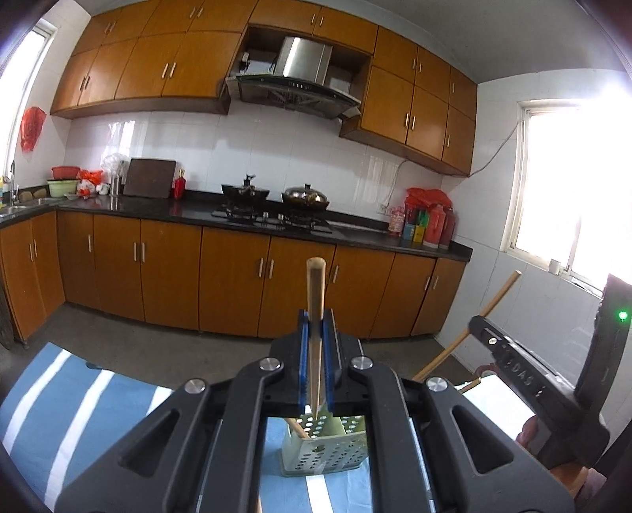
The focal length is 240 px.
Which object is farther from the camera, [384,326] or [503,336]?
[384,326]

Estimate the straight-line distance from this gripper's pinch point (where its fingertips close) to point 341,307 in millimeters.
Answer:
1495

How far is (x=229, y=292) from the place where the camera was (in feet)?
4.484

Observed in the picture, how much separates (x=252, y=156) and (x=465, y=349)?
2.304m

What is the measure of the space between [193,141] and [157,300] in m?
1.191

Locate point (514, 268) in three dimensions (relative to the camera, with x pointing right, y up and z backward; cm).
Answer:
(143.0, -7.8, -131.3)

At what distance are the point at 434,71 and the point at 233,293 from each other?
2.325 meters

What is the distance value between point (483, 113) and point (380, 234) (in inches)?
61.87

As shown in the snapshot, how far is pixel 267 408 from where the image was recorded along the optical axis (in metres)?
0.061

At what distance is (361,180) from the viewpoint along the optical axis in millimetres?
1954

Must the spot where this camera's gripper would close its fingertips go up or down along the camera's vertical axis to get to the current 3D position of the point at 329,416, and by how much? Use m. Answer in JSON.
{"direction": "down", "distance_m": 0.185}

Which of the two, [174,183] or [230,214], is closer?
[230,214]

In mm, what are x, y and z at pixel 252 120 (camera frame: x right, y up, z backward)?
(-485, 1055, -1610)

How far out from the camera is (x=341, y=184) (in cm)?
192.9

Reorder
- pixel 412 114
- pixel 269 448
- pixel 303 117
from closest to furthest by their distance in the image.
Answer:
pixel 269 448 < pixel 412 114 < pixel 303 117

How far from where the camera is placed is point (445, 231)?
6.125 ft

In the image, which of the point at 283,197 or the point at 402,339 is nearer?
the point at 283,197

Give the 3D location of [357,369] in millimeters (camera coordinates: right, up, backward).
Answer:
(14, -36, -72)

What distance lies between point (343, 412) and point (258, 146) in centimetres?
190.6

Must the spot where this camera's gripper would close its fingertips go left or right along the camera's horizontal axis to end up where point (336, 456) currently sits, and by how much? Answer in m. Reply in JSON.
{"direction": "right", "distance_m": 0.029}

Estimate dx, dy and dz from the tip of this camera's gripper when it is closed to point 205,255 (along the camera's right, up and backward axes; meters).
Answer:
(-0.614, 0.047, -1.133)

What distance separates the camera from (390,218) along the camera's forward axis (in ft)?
6.749

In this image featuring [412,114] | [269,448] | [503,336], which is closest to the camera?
[503,336]

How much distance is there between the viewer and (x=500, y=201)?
4.773 ft

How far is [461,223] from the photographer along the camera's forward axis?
1.873 m

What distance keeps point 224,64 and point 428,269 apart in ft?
6.627

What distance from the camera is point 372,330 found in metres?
1.720
